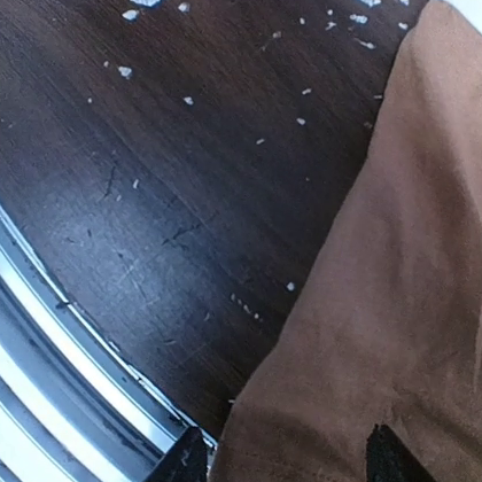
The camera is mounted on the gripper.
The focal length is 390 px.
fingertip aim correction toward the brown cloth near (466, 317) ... 5.4 cm right / 2.3 cm up
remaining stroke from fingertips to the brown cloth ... 2.5 cm
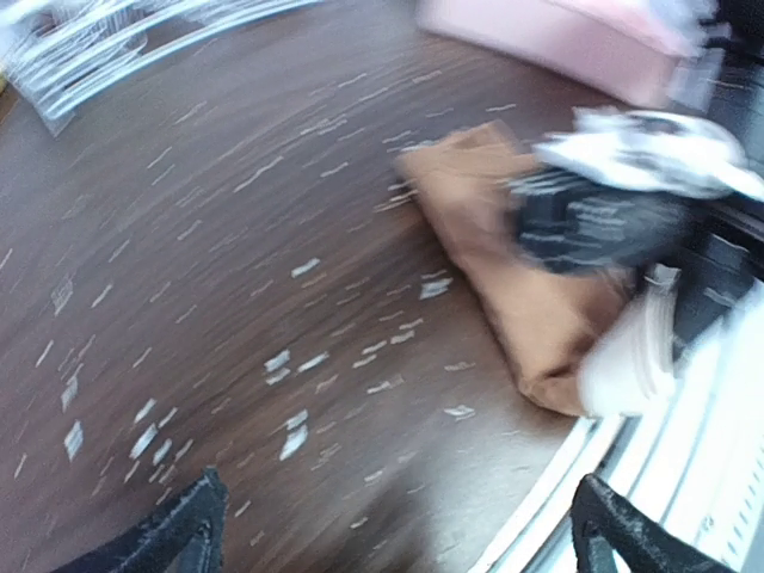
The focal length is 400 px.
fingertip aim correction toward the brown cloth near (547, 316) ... 7.2 cm right / 0.0 cm up
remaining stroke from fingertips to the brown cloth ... 10.3 cm
